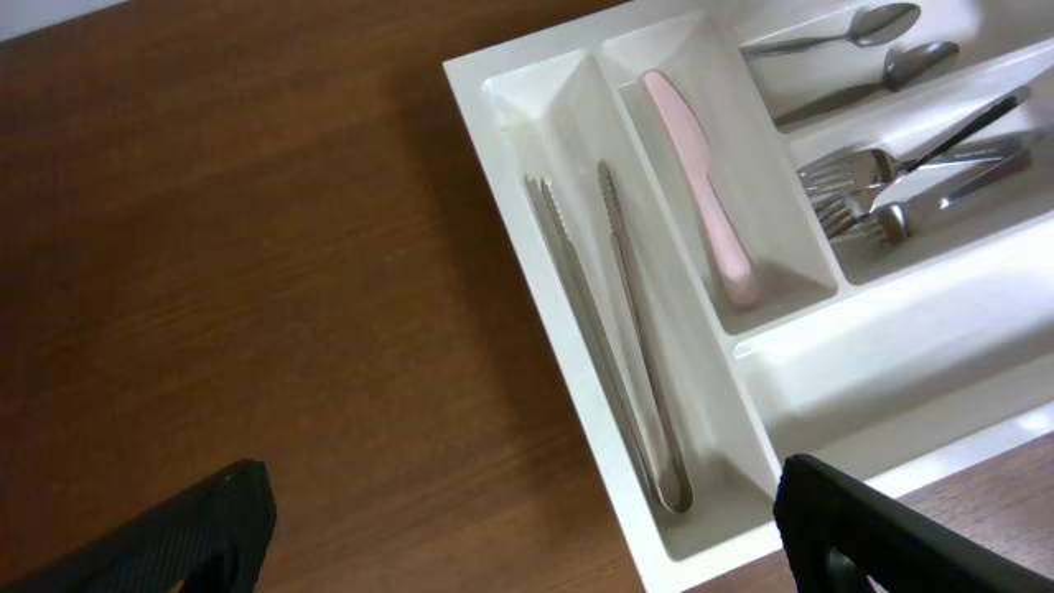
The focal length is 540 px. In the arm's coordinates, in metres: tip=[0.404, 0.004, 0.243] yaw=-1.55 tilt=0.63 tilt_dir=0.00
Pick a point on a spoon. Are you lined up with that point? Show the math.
Spoon: at (865, 35)
Where the gripper would land if lowered vertically: (521, 416)
Offset right in the image ≈ 0.249 m
Offset up in the image ≈ 0.274 m
Image right, in the arm's axes = (cos(yaw), sin(yaw)) = (cos(-1.55), sin(-1.55)) = (0.021, -1.000)
Image up, in the arm's axes = (-sin(yaw), cos(yaw)) = (1.000, 0.021)
Move = offset right × image right + offset up × image up = 0.249 × (0.021, -1.000) + 0.274 × (1.000, 0.021) = (0.279, -0.243) m
New position = tip + move = (0.404, 0.004) + (0.279, -0.243) = (0.683, -0.239) m
Distance to move = √(0.279² + (-0.243)²) = 0.370 m
Lined up (within 0.02 m)? 0.370 ≥ 0.02, so no
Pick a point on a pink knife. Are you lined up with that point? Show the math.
Pink knife: at (736, 274)
Where the gripper would land if lowered vertically: (521, 416)
Offset right in the image ≈ 0.143 m
Offset up in the image ≈ 0.094 m
Image right, in the arm's axes = (cos(yaw), sin(yaw)) = (cos(-1.55), sin(-1.55)) = (0.021, -1.000)
Image up, in the arm's axes = (-sin(yaw), cos(yaw)) = (1.000, 0.021)
Move = offset right × image right + offset up × image up = 0.143 × (0.021, -1.000) + 0.094 × (1.000, 0.021) = (0.097, -0.141) m
New position = tip + move = (0.404, 0.004) + (0.097, -0.141) = (0.501, -0.137) m
Distance to move = √(0.097² + (-0.141)²) = 0.171 m
Lined up (within 0.02 m)? 0.171 ≥ 0.02, so no
